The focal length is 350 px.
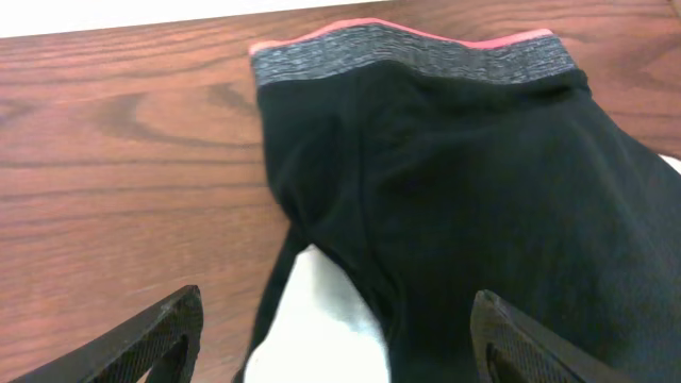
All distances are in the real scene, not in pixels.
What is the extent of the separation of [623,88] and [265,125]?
0.274 m

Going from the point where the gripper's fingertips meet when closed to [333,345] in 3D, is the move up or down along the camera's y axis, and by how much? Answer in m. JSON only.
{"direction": "down", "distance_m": 0.034}

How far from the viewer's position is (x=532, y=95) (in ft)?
0.719

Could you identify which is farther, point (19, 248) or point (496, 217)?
point (19, 248)

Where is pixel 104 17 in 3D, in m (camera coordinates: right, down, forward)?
(-0.173, -0.128, 0.254)

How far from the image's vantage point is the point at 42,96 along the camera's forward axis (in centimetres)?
24.3

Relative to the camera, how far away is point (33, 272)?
0.206 m

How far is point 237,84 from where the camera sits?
0.252 m

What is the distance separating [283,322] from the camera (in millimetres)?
157

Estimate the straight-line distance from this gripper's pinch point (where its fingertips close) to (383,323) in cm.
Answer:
7.3

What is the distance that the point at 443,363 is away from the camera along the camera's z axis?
0.532 feet

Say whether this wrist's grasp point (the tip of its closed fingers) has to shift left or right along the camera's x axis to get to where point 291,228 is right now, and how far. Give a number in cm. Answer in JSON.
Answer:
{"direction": "left", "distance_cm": 2.9}

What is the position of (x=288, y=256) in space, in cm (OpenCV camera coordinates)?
(-2.9, 4.0, 20.8)

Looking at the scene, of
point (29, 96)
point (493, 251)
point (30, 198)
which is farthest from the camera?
point (29, 96)

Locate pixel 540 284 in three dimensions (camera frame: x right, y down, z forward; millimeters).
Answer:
(101, 47, 170)

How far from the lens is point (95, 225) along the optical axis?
217mm

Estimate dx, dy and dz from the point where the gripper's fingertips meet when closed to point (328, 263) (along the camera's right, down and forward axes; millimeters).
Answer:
(-4, 1, 76)

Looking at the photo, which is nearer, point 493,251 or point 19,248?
point 493,251

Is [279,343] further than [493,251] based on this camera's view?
No

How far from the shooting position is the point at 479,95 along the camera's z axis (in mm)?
211

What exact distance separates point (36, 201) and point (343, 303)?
0.209m

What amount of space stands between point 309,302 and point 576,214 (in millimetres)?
141

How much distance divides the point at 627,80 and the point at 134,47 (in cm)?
38.1

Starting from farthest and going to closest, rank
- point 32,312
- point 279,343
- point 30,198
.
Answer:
point 30,198 → point 32,312 → point 279,343

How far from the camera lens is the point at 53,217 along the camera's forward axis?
0.217 meters

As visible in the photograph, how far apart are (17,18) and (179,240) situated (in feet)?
0.684

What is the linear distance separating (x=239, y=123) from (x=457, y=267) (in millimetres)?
169
